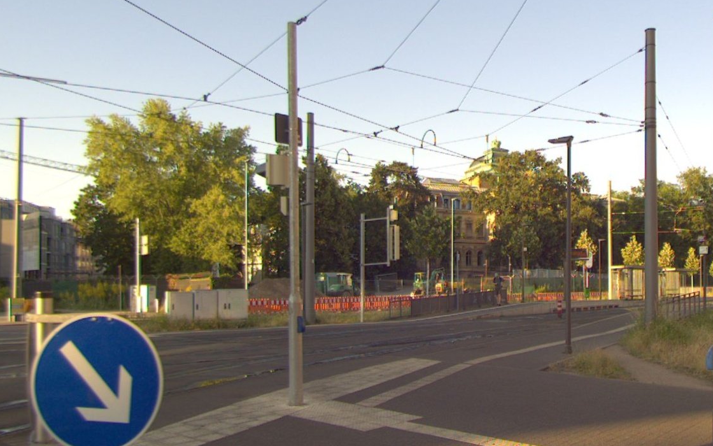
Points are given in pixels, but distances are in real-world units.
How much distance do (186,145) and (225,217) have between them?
923cm

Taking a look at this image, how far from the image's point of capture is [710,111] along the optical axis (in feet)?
13.4

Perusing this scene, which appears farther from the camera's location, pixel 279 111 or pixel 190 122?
pixel 190 122

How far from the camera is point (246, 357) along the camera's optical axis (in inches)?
502

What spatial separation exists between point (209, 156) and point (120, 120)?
543 inches

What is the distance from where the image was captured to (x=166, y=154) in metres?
72.7

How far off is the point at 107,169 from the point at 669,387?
6897cm

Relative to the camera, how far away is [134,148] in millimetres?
73377

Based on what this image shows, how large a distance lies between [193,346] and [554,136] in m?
9.35

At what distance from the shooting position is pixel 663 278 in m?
56.8

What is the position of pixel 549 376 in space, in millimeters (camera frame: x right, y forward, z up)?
(2830, 8838, -2183)

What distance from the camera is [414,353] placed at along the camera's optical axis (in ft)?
39.6

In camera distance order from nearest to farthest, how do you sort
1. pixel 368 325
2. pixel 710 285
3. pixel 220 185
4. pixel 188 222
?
pixel 710 285
pixel 368 325
pixel 188 222
pixel 220 185

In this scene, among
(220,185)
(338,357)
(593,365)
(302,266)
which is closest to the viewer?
(593,365)

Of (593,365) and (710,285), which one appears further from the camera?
(593,365)

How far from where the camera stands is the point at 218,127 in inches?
2982

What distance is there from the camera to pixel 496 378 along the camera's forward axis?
8.97 meters

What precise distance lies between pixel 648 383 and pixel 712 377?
16.0ft

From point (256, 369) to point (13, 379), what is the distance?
136 inches

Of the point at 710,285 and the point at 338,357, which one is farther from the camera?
the point at 338,357

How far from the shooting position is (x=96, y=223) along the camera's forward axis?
251 feet

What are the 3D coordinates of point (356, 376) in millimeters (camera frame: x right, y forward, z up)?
(16, 9213, -2173)

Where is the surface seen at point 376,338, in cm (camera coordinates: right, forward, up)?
(53, 1620, -286)
